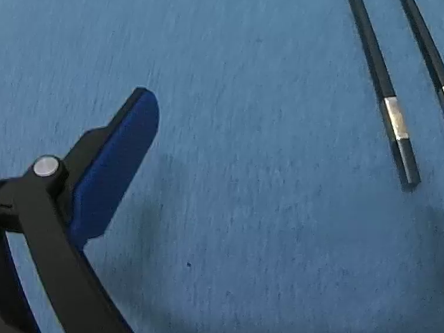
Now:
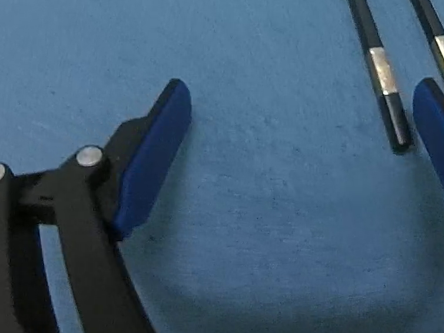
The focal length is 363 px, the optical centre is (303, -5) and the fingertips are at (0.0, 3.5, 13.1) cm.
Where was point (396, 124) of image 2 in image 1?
[406, 166]
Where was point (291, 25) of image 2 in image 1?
[305, 71]
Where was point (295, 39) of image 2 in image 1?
[310, 86]
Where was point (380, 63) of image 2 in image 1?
[393, 111]
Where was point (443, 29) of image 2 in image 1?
out of view
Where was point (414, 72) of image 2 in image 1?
[422, 120]
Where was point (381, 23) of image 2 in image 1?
[393, 73]
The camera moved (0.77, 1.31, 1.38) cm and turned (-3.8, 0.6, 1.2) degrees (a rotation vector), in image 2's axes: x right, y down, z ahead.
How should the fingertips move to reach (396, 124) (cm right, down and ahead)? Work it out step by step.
Same point in image 1: (406, 166)
Lens distortion: too large to triangulate
Depth by eye ≈ 12.3 cm
Right of the camera ≈ 3.4 cm
Down from the camera ≈ 4.7 cm
Offset = (right, down, depth) − fingertips = (3.4, 4.7, 12.3) − (0.0, 3.5, 13.1) = (3.4, 1.2, -0.8) cm
Is that point where the fingertips would close? maybe
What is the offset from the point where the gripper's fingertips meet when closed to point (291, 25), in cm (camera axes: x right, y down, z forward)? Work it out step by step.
Same point in image 1: (305, 71)
Lens distortion: too large to triangulate
Depth by eye ≈ 15.5 cm
Right of the camera = (x − centre x) × depth ÷ focal length = (291 − 303) × 15.5 ÷ 363 = -0.5 cm
Down from the camera = (y − centre y) × depth ÷ focal length = (25 − (-5)) × 15.5 ÷ 363 = 1.3 cm
Offset = (right, down, depth) − fingertips = (-0.5, 1.3, 15.5) − (0.0, 3.5, 13.1) = (-0.5, -2.2, 2.4) cm
Is that point where the fingertips would close? no
